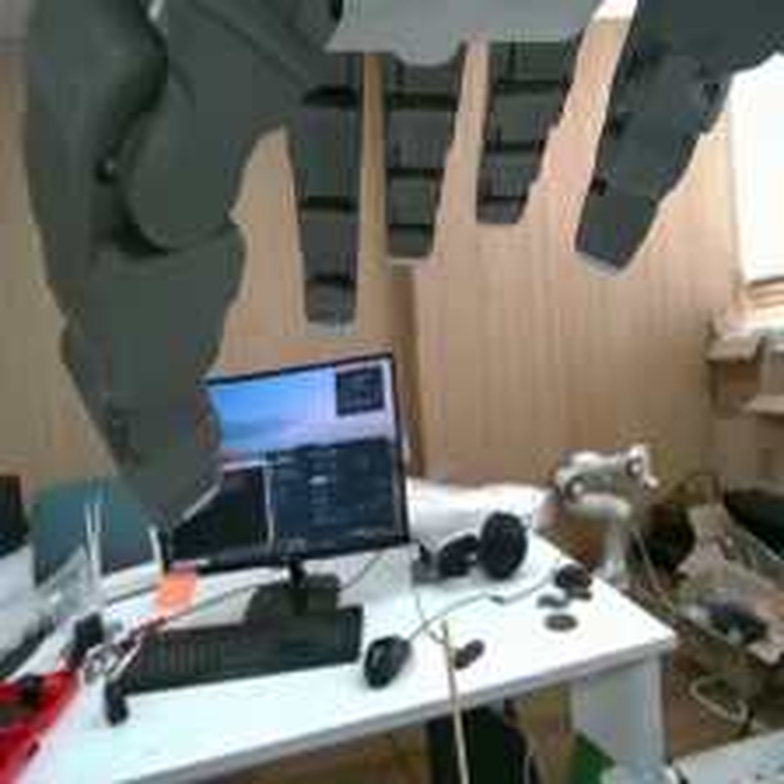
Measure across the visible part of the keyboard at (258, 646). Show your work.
True span ~ 41.6 cm
Edges: (128, 665), (357, 633)
Span in pixels = sqrt((357 - 128)**2 + (665 - 633)**2) = 231 px
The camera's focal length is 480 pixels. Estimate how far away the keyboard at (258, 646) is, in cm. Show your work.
Distance = focal length * true span / span in pixels = 480 * 41.6 / 231 = 86.4 cm
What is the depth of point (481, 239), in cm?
258.9
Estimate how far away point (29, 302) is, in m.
2.47
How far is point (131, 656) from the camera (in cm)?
91.0
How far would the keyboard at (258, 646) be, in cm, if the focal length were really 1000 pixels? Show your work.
Distance = focal length * true span / span in pixels = 1000 * 41.6 / 231 = 180.1 cm
